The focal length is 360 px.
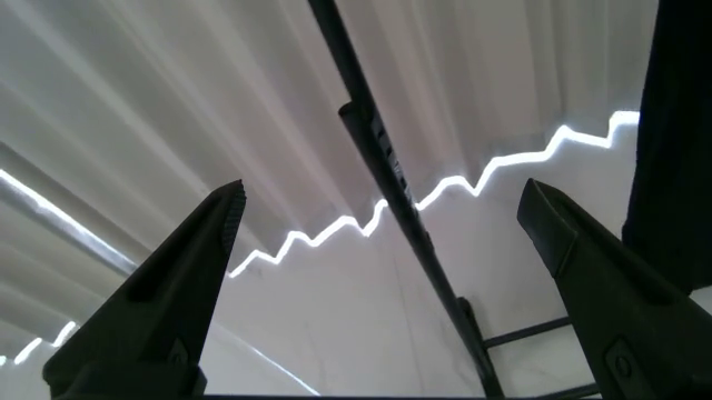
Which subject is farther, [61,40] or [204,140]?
[204,140]

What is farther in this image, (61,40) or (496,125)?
(496,125)

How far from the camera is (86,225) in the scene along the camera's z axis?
1215mm

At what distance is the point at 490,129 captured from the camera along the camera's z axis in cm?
125.1

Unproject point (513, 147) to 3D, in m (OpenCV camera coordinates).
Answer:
(0.557, -0.194, 1.241)

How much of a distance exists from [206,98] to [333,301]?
701 mm

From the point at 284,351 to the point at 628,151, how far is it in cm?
117.2

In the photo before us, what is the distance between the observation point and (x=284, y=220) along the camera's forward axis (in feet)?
4.544

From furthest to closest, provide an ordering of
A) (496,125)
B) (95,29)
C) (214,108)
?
(496,125)
(214,108)
(95,29)

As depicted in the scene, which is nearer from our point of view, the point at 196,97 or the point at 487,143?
the point at 196,97

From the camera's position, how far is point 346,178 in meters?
1.289

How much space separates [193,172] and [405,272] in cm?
74.2

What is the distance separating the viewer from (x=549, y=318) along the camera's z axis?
83.9cm

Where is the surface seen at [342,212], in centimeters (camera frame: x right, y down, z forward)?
(-3.6, 3.6, 135.9)

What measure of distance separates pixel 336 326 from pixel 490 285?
0.446m

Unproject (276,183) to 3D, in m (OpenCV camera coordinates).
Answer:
(-0.263, -0.068, 1.265)

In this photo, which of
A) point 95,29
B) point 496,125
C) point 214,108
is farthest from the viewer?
point 496,125

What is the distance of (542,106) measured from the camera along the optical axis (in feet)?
3.927

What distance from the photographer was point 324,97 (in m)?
1.079

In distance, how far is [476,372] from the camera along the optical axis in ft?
2.697

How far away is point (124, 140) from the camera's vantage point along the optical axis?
103.3cm

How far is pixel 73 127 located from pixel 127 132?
0.129 meters

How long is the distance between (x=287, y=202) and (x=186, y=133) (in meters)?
0.425
